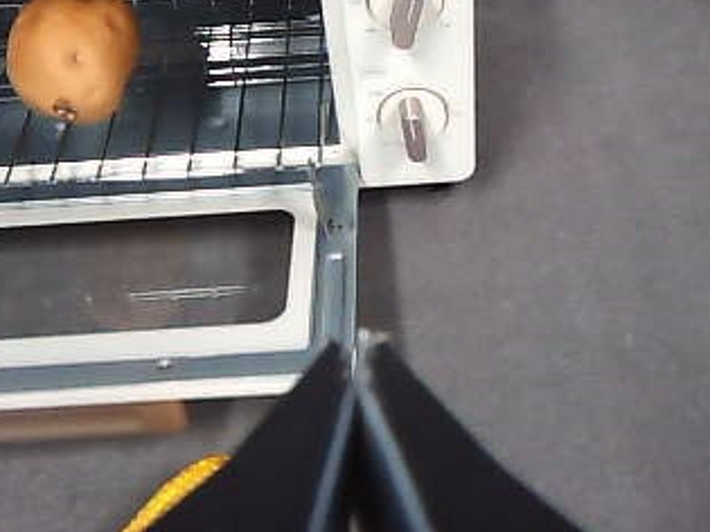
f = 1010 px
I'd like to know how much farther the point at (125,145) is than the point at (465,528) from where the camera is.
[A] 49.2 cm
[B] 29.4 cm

A

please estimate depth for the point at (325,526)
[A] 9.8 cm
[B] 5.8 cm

A

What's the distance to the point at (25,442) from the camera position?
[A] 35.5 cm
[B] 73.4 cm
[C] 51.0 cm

C

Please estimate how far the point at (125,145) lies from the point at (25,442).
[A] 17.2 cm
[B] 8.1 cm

A

